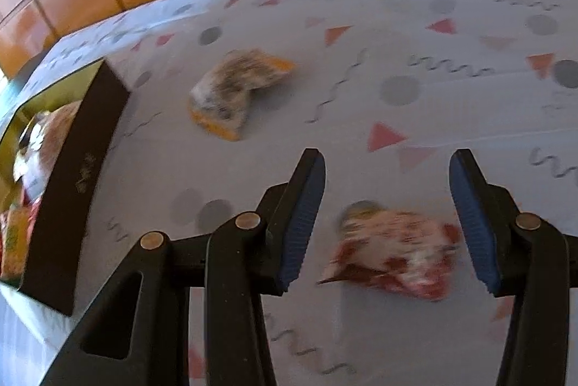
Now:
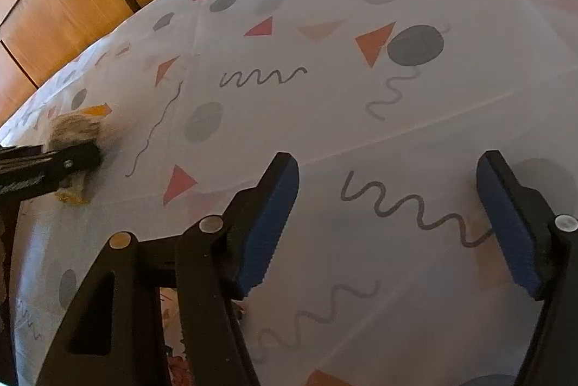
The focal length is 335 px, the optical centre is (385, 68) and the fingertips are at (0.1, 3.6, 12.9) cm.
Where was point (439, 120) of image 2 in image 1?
out of view
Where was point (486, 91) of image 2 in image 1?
out of view
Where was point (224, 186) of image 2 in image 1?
[436, 144]
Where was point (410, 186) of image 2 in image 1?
[573, 161]
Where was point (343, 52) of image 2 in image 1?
[519, 65]
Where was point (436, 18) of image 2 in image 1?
out of view
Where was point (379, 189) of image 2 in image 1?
[554, 160]
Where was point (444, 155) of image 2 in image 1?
out of view
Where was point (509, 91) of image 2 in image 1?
out of view
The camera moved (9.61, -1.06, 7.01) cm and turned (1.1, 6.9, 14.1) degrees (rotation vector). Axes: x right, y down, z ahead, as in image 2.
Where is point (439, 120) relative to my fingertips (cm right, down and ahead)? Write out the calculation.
Same point in image 1: out of view, so can't triangulate
Depth: about 13.9 cm
Right of the camera = (x - centre x) * depth / focal length = (439 - 385) * 13.9 / 335 = 2.2 cm
Down from the camera = (y - centre y) * depth / focal length = (120 - 68) * 13.9 / 335 = 2.2 cm
From the fingertips = (right, down, depth) - fingertips = (2.2, 2.2, 13.9) - (0.1, 3.6, 12.9) = (2.1, -1.4, 1.0) cm
If I closed now, would that point be between the fingertips? maybe
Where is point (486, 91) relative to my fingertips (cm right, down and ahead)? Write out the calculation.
Same point in image 1: out of view, so can't triangulate
Depth: about 14.3 cm
Right of the camera = (x - centre x) * depth / focal length = (486 - 385) * 14.3 / 335 = 4.3 cm
Down from the camera = (y - centre y) * depth / focal length = (91 - 68) * 14.3 / 335 = 1.0 cm
From the fingertips = (right, down, depth) - fingertips = (4.3, 1.0, 14.3) - (0.1, 3.6, 12.9) = (4.2, -2.6, 1.4) cm
If I closed now, would that point be between the fingertips? no
